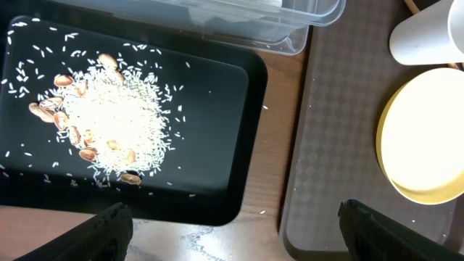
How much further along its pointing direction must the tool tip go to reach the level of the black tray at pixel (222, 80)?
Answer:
About 20 cm
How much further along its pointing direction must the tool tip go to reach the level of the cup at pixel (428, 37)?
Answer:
About 20 cm
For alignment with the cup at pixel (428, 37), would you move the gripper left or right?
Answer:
Right
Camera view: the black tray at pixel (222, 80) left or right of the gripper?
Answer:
Left
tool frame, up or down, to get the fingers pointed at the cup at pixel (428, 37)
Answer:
Up
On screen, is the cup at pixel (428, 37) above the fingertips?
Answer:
Yes
